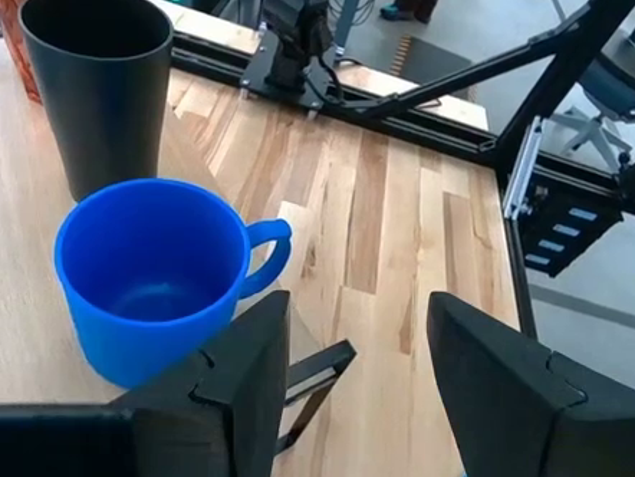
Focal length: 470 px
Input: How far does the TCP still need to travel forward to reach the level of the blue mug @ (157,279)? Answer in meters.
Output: Roughly 0.158 meters ahead of the tips.
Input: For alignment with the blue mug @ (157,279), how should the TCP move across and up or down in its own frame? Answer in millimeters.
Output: Shift 112 millimeters left and 66 millimeters down.
